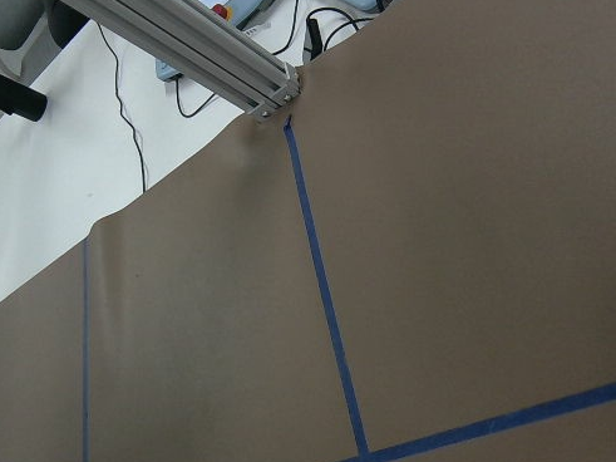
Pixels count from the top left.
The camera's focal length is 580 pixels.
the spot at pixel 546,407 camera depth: 0.395 metres
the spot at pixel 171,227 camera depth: 0.716 metres
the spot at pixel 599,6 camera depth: 0.446 metres
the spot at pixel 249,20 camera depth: 0.902 metres
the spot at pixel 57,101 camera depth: 1.313 metres
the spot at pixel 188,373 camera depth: 0.625 metres
